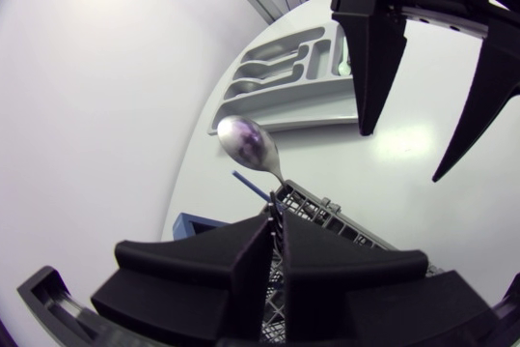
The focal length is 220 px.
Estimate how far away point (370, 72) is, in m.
0.115
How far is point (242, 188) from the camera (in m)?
0.425
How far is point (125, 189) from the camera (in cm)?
48.2
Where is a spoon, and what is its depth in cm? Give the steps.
Position in the image: (245, 143)
Opposite edges: (219, 121), (280, 170)
Size in the image = √((280 − 219)² + (170 − 121)²) = 78 px
True size ≈ 6.9 cm
Depth = focal length × true size / size in the image = 220 × 6.9 / 78 = 19.5 cm
